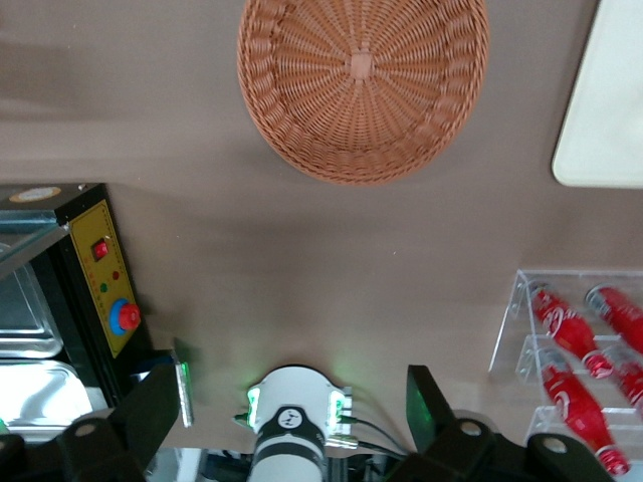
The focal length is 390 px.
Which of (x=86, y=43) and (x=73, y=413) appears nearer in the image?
(x=86, y=43)

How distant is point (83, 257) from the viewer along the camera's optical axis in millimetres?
537

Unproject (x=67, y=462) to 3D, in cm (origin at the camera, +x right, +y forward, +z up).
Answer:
(-6.2, 9.4, -5.2)

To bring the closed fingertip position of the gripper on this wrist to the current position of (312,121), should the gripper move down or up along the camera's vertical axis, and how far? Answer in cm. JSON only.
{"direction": "up", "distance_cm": 22.3}

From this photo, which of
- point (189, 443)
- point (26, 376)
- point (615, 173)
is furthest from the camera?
point (189, 443)

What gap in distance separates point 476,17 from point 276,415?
620 millimetres

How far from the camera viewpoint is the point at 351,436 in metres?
0.825

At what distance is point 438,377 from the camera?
2.461 feet

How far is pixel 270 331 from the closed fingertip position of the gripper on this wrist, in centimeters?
56.7

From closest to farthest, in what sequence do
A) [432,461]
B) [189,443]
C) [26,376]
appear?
[432,461] < [26,376] < [189,443]

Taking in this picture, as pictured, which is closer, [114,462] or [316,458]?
[114,462]

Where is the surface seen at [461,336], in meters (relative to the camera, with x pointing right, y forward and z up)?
(0.249, 0.705, -0.165)

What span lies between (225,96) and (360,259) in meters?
0.317

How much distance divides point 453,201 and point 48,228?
553 mm

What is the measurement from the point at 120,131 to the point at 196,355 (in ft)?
1.396

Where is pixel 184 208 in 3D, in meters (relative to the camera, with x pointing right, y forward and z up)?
(-0.219, 0.609, 0.059)

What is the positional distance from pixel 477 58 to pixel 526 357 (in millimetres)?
469

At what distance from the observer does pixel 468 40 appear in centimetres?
45.4

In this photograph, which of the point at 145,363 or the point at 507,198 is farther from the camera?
the point at 145,363

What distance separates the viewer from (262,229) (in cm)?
62.1

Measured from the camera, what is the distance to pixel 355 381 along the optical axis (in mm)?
763

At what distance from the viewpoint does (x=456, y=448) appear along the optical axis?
0.317ft

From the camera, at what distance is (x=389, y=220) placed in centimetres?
60.6

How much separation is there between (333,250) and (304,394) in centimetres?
25.9

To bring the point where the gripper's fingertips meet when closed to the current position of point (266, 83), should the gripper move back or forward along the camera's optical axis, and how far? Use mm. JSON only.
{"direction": "forward", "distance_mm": 333}

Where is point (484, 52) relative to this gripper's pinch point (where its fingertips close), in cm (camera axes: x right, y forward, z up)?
(19.8, 28.4, 27.6)

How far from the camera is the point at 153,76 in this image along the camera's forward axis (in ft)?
1.715
